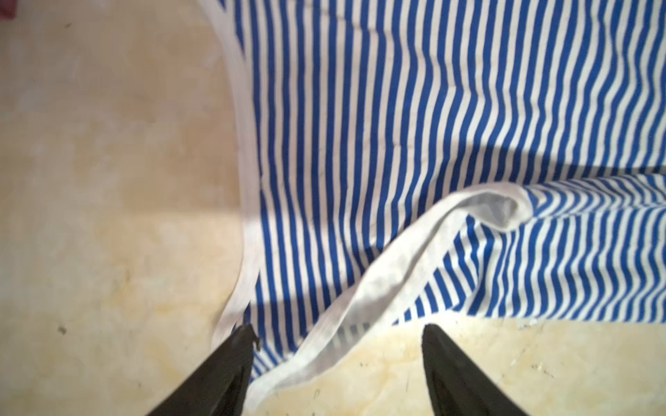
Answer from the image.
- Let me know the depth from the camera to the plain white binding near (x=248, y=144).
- 14.9 cm
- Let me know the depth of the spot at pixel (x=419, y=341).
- 17.2 cm
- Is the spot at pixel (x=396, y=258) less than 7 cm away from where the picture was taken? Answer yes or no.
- no
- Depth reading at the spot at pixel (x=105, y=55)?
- 13.9 cm
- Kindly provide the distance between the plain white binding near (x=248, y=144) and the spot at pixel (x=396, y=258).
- 12.0 cm
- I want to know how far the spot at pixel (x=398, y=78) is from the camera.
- 14.4 cm
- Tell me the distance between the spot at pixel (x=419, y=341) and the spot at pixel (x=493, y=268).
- 7.2 cm
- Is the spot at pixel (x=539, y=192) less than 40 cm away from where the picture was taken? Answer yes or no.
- yes
